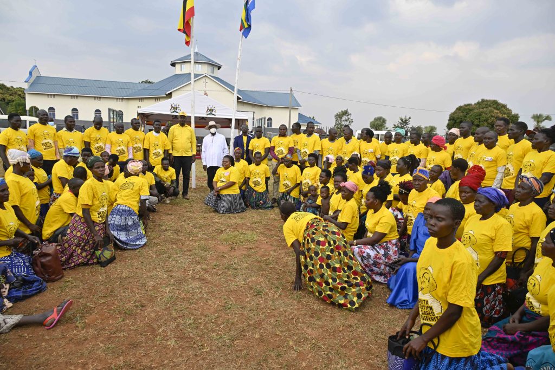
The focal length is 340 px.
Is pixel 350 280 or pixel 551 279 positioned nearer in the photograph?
pixel 551 279

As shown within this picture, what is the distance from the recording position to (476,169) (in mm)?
4223

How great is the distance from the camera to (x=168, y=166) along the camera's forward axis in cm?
902

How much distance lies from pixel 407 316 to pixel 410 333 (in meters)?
1.56

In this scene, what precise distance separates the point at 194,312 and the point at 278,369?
1313 mm

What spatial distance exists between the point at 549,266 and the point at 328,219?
10.4 feet

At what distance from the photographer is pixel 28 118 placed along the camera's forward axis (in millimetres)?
25625

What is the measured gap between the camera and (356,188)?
17.3 feet

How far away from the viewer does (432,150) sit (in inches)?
295

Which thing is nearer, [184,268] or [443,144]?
[184,268]

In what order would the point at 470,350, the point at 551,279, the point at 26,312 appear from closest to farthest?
1. the point at 470,350
2. the point at 551,279
3. the point at 26,312

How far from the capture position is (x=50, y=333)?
343cm

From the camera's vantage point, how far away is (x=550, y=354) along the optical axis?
250 cm

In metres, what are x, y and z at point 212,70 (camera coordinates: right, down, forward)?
(-8.41, -14.80, 43.28)

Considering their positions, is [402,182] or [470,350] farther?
[402,182]

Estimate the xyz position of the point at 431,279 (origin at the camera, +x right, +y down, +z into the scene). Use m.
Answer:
(1.07, 0.66, 2.33)

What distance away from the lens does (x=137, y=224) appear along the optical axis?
5.95 meters

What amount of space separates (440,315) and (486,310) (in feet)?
6.00

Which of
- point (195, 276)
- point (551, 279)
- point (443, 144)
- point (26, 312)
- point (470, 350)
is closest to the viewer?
point (470, 350)

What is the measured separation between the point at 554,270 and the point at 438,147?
4.88m

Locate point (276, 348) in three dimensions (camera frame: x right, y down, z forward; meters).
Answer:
(-0.01, 1.63, 3.34)

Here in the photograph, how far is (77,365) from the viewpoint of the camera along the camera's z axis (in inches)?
118

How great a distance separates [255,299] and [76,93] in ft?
151
